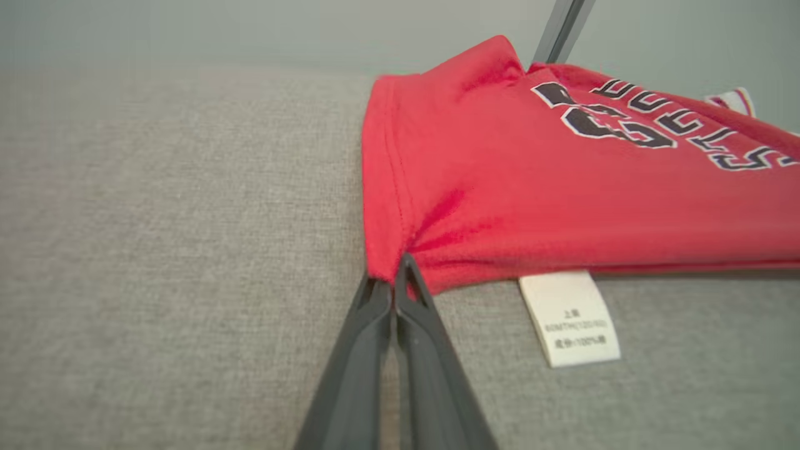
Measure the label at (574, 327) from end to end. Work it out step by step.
Actual size ~ 3.2 cm
Edges: (554, 273), (587, 363)
Size in the image = sqrt((587 - 554)**2 + (363 - 273)**2) = 96 px
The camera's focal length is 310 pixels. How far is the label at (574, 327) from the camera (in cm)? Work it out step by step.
Depth = focal length * actual size / size in the image = 310 * 3.2 / 96 = 10.3 cm
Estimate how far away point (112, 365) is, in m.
0.080
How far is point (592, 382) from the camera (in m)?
0.092
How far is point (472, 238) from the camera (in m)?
0.119
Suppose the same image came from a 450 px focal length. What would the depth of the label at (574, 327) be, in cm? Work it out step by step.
Depth = focal length * actual size / size in the image = 450 * 3.2 / 96 = 15.0 cm
